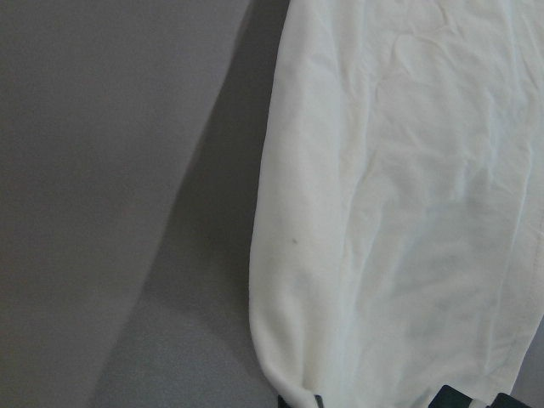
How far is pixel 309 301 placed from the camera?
0.679 feet

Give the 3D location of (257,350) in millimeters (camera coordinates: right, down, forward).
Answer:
(-7, 72, 197)

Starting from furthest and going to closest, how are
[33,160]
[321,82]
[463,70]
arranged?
1. [463,70]
2. [321,82]
3. [33,160]

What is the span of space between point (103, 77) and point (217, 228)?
3.41 inches

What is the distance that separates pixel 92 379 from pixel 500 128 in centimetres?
30.2

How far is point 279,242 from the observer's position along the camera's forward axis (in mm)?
199

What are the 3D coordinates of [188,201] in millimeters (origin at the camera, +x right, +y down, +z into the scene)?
(-41, -3, 194)

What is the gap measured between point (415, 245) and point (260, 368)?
4.93 inches

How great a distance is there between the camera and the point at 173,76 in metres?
0.19

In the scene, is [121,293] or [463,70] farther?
[463,70]

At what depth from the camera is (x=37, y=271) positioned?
0.548ft

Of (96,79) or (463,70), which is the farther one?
(463,70)

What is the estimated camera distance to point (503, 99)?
28.7 centimetres

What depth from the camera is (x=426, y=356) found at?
0.880 feet

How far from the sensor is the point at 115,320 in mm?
181

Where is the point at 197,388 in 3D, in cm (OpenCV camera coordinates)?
(-3.8, 9.2, 20.0)

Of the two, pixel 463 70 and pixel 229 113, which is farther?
pixel 463 70

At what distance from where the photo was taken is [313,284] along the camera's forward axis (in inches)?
8.18

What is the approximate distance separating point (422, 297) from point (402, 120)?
0.12 metres

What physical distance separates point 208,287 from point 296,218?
0.187 feet

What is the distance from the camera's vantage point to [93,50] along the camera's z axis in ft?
0.56

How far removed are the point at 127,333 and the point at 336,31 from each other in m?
0.19

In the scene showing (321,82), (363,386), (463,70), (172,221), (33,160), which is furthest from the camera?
(463,70)
